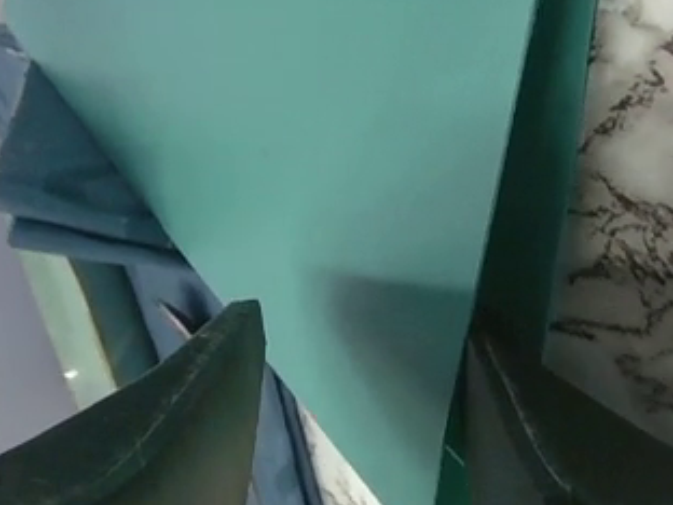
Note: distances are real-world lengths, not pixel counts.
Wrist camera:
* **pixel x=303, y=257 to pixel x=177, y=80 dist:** 6.5 cm
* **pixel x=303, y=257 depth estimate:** 17.4 cm
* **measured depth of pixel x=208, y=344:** 12.3 cm
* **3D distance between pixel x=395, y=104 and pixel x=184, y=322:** 17.3 cm
